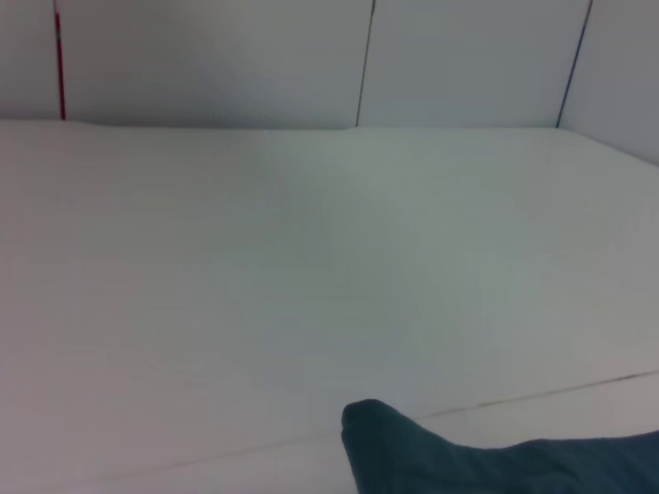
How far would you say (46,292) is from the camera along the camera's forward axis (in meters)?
0.425

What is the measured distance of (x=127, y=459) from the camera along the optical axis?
300mm

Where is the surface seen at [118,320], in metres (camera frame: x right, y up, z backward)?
(-0.131, -0.044, -0.404)

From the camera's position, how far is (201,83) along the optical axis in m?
0.819

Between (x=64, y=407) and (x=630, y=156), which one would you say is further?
(x=630, y=156)

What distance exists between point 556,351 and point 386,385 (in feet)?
0.446

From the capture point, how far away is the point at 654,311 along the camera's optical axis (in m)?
0.505

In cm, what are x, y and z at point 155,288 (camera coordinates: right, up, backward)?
(-11.8, -2.7, -44.6)

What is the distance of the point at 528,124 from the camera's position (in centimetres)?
105.9

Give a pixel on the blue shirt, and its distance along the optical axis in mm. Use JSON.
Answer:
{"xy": [412, 453], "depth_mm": 307}

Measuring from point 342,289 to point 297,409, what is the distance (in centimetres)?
14.4

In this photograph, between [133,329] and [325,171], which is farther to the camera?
[325,171]

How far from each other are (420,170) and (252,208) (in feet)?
0.862

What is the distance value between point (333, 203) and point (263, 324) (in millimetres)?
246

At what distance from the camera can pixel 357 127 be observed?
926 millimetres

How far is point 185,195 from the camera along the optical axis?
0.613 m

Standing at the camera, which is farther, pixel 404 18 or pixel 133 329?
pixel 404 18

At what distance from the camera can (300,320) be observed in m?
0.429
